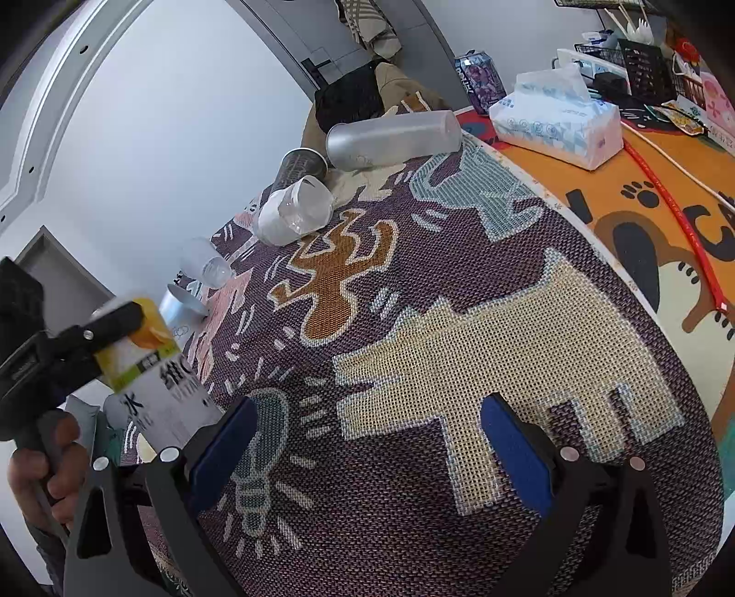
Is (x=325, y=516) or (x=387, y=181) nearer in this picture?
(x=325, y=516)

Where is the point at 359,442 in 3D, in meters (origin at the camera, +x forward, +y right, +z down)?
(0.156, -0.005, 0.077)

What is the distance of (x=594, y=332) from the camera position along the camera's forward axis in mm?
114

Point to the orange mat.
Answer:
[643, 193]

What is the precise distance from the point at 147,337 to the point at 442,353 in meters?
0.184

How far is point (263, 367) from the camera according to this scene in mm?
248

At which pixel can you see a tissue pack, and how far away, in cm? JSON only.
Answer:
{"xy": [556, 124], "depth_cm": 17.6}

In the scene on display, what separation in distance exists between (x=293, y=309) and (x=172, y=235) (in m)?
2.213

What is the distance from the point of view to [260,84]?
1.164m

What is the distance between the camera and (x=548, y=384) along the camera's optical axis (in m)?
0.119

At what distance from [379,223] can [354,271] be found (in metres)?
0.067

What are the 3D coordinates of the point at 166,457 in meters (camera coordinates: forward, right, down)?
(0.063, -0.063, 0.044)

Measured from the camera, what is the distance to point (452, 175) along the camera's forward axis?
275 millimetres

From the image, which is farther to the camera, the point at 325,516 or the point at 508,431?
the point at 325,516

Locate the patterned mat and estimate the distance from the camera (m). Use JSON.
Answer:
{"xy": [460, 358], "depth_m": 0.156}

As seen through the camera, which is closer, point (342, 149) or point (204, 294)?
point (342, 149)

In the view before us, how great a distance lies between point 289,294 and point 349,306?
0.094 meters

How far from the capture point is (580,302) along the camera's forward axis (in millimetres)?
126

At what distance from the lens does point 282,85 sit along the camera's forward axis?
46.99 inches

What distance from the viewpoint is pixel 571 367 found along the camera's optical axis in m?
0.115
